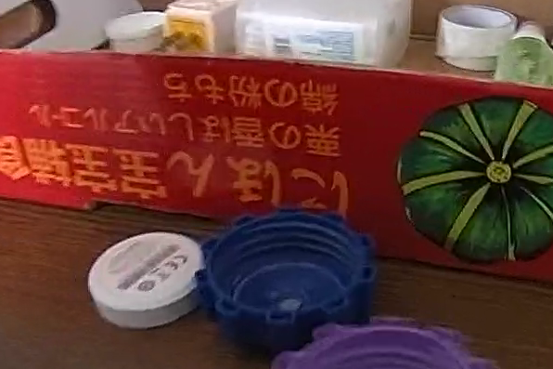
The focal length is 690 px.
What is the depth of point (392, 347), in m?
0.154
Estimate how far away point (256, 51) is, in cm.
35.5
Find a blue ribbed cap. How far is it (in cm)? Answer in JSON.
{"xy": [290, 275], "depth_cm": 20.6}
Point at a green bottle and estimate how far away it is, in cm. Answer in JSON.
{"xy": [527, 57], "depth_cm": 30.7}
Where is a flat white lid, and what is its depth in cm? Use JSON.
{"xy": [147, 280], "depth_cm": 20.9}
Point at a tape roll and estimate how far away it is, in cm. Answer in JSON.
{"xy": [471, 33], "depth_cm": 35.8}
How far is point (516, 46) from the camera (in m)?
0.325
